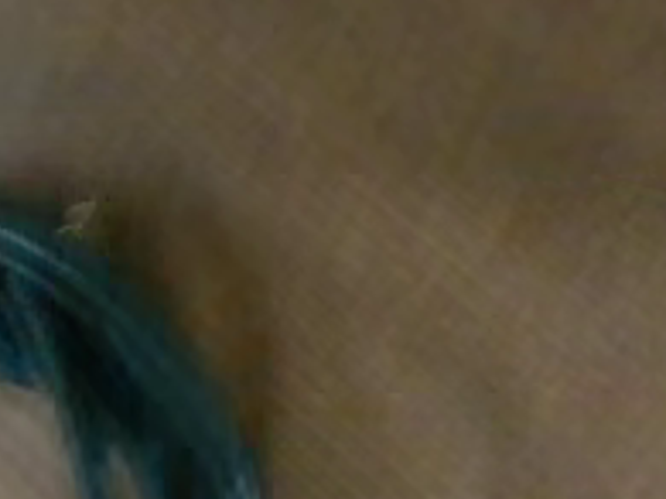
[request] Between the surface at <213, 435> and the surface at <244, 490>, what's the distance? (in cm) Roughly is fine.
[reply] 1 cm
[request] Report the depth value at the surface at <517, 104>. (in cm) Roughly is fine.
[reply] 20 cm
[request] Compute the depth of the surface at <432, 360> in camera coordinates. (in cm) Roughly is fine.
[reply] 20 cm
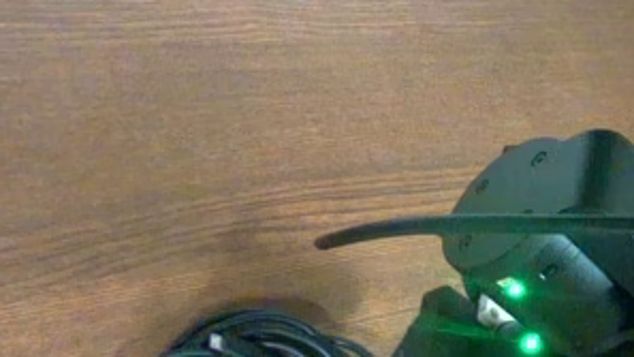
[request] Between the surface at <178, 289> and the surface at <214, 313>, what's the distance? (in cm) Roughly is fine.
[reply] 3 cm
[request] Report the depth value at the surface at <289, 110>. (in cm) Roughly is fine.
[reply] 53 cm
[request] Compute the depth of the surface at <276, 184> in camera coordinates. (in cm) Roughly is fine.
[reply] 49 cm
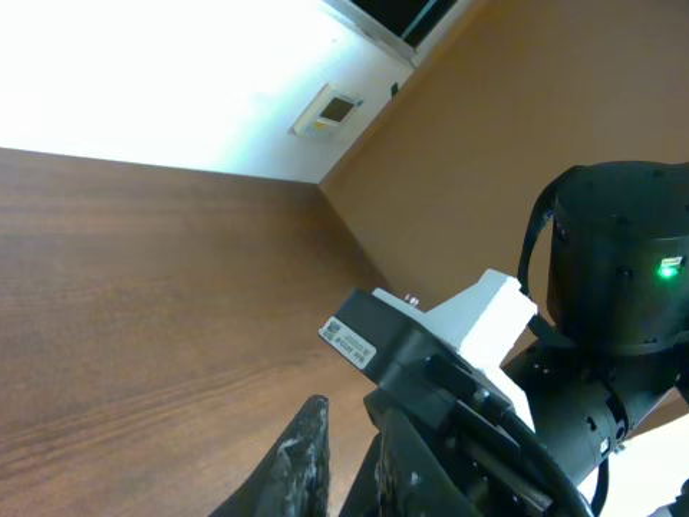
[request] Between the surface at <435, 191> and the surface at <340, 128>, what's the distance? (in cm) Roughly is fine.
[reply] 26 cm
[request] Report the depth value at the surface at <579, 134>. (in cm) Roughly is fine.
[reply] 88 cm
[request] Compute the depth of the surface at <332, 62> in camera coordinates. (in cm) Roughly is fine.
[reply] 87 cm
